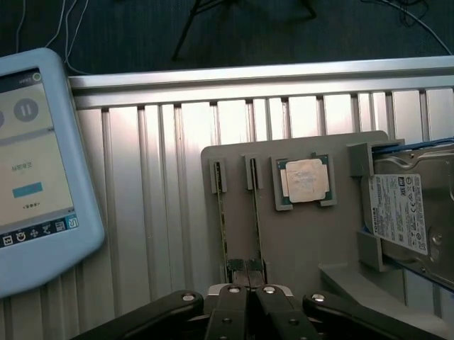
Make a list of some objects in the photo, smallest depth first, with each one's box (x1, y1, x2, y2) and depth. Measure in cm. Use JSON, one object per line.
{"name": "silver hard drive", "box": [362, 145, 454, 288], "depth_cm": 22.3}
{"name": "light blue tablet", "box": [0, 49, 104, 298], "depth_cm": 27.0}
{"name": "gray plastic holder tray", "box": [201, 131, 387, 296], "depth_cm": 30.2}

